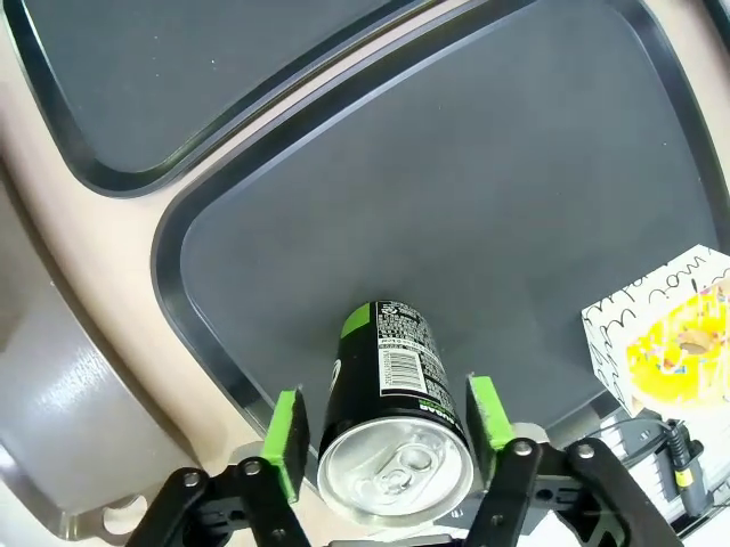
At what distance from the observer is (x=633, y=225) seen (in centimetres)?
21.1

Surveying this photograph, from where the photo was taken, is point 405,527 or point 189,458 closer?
point 405,527

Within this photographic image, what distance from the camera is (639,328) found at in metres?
0.18

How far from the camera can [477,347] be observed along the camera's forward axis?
235 mm

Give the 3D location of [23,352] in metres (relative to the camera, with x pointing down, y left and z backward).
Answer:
(0.059, 0.275, -0.248)

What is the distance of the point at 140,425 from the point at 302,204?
0.666 ft

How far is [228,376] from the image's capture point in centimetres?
23.8

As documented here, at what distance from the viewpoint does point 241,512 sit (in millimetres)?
92

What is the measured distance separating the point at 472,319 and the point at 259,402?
0.460ft

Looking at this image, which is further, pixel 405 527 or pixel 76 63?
pixel 76 63

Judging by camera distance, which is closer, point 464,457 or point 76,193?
point 464,457

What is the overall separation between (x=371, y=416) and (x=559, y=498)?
0.06 metres

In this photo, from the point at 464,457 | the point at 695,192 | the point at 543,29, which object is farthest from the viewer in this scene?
the point at 695,192

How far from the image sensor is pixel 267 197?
21.2 cm

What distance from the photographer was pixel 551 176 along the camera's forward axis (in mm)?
205

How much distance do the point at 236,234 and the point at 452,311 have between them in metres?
0.13

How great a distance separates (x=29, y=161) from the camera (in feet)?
0.68

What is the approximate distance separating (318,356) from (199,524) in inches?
6.04

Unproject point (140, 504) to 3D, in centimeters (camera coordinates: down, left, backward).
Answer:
(19.6, 19.5, -28.5)

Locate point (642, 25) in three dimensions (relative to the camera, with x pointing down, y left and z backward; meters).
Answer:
(-0.151, -0.166, -0.172)

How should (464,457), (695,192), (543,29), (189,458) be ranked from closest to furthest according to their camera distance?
1. (464,457)
2. (543,29)
3. (695,192)
4. (189,458)

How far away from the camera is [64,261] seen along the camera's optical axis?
0.745 feet

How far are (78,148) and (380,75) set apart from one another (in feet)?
0.61
